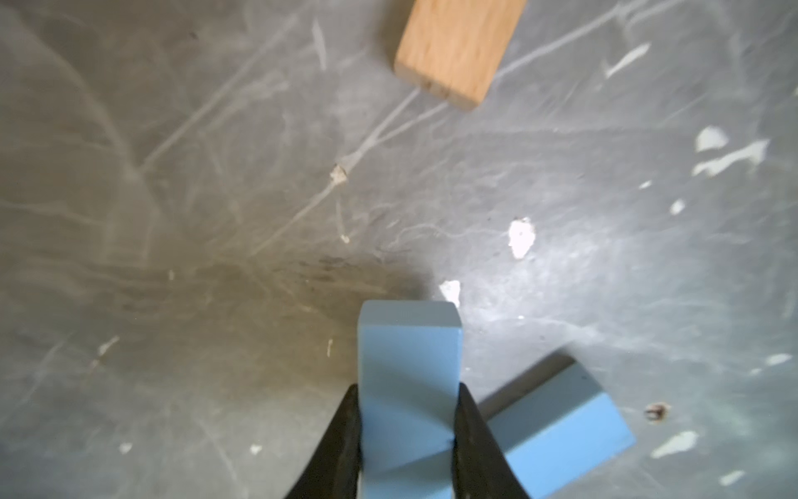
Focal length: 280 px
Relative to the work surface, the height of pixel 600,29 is 0.0 cm.
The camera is 9.0 cm above the work surface.
